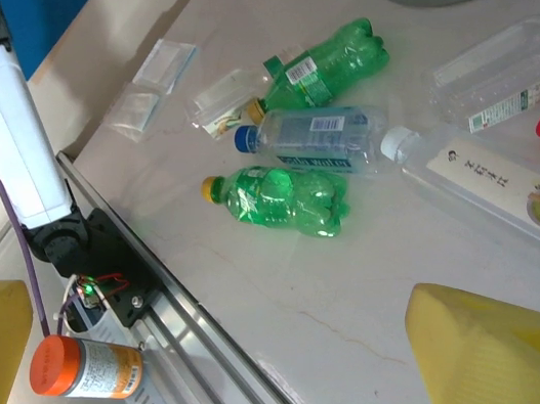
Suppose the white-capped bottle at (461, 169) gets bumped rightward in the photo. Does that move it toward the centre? No
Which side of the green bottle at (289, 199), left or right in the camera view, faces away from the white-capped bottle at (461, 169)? Left
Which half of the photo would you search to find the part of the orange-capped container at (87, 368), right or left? Left
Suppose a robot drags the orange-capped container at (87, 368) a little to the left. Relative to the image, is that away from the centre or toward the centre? Away from the centre
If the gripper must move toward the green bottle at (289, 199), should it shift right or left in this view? Right
